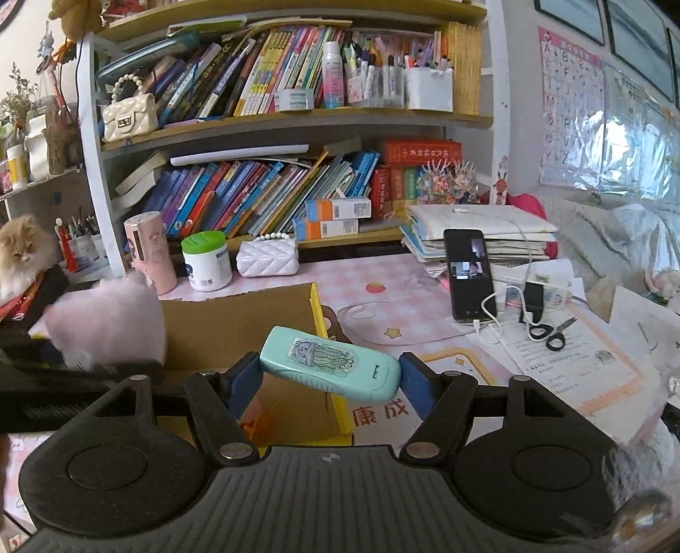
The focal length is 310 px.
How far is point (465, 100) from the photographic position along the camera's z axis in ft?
1.97

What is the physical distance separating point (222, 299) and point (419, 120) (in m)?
0.59

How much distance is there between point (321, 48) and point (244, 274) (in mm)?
518

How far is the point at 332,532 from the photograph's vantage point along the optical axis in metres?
0.04

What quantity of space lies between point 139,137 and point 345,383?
65.7cm

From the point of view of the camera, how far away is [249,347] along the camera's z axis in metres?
0.39

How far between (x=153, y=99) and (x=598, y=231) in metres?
1.39

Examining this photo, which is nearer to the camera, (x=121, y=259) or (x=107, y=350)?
(x=107, y=350)

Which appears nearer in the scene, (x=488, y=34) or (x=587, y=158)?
(x=488, y=34)

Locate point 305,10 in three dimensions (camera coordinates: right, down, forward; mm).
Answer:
(-48, -584, 496)

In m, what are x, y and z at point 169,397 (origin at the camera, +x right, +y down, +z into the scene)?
(-0.046, 0.033, 0.079)

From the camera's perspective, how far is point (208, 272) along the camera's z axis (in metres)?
0.57

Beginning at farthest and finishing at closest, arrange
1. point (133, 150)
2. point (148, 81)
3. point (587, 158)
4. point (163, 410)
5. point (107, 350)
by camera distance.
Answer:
point (587, 158)
point (133, 150)
point (148, 81)
point (107, 350)
point (163, 410)

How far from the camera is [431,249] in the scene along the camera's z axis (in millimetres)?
529

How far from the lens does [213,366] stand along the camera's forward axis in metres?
0.39

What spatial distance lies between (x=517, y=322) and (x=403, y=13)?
2.309ft

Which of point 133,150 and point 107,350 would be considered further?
point 133,150

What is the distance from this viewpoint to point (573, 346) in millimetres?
360

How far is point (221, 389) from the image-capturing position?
9.7cm

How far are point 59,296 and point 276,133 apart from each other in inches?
27.11

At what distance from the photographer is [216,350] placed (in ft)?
1.25

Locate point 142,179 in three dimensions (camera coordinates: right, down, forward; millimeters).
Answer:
(-410, -227, 592)

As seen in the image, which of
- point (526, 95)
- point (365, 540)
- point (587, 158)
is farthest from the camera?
point (587, 158)
